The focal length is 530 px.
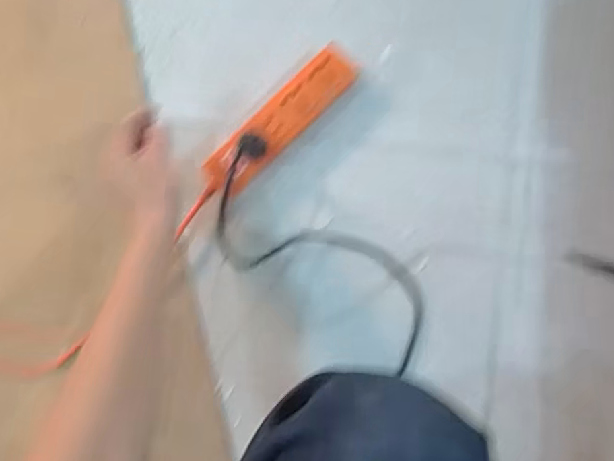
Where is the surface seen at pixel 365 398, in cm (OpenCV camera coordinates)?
(3.2, 9.4, 31.0)

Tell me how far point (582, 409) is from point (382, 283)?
260 mm

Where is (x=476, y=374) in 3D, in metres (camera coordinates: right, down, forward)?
(0.192, 0.164, 0.645)

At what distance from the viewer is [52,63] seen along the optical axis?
675 millimetres

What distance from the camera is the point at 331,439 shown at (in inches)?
11.82

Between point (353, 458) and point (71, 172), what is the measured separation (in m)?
0.53

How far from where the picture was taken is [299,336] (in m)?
0.64

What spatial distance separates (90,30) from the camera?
0.67 meters

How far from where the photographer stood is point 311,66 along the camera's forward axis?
0.63m

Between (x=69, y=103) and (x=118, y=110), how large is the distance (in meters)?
0.08

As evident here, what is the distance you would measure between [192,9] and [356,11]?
0.699 ft

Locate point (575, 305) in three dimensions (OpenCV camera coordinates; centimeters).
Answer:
(30.0, 8.2, 63.8)

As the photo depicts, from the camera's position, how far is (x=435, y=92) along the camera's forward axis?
2.060 feet

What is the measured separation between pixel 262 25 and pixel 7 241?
45.4cm

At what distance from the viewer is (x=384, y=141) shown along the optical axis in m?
0.64

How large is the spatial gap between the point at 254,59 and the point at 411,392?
1.579 feet

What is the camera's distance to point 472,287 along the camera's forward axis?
0.64 meters

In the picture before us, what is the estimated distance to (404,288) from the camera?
643 millimetres
